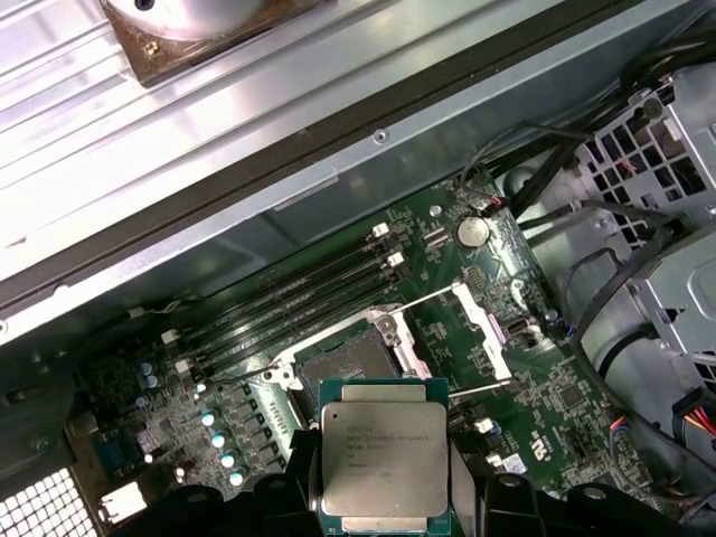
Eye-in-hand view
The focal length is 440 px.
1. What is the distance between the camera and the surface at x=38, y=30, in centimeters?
approximately 32.2 cm
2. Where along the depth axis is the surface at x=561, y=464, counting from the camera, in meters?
approximately 0.280 m
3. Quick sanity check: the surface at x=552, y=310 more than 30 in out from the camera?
no
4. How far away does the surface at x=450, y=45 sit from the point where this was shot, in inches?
approximately 12.3 in
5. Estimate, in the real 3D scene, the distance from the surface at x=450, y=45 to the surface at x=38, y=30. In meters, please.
approximately 0.301 m
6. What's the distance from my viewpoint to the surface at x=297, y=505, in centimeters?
approximately 9.8 cm
